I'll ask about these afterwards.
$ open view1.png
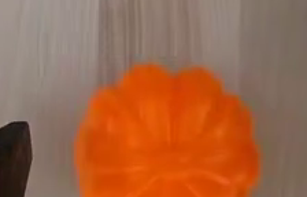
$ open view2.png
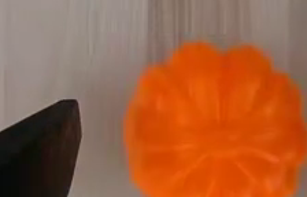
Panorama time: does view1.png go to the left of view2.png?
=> no
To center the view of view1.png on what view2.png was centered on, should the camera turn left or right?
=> left
